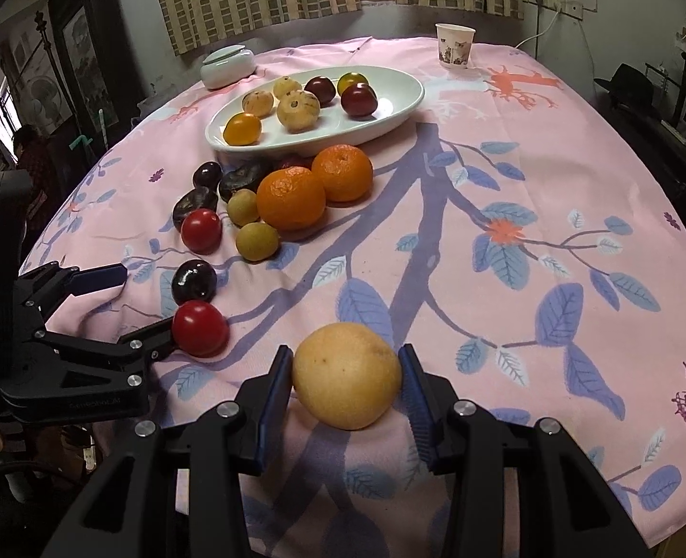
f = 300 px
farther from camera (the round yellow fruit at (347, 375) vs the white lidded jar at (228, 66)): the white lidded jar
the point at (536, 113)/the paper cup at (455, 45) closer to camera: the point at (536, 113)
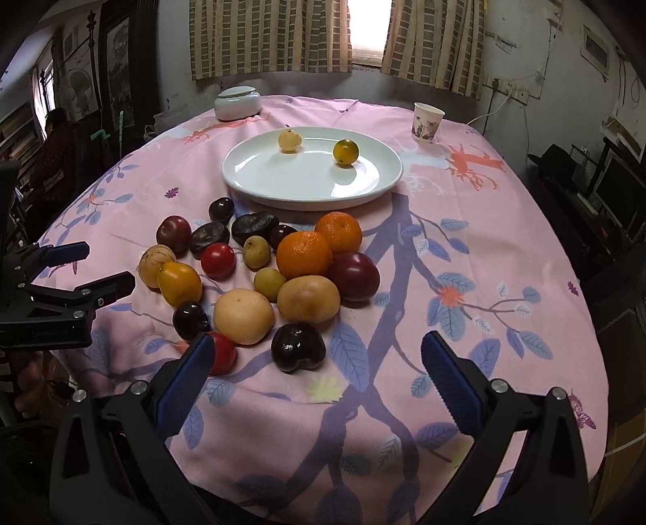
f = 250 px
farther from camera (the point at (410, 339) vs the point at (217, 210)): the point at (217, 210)
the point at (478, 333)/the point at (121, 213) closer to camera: the point at (478, 333)
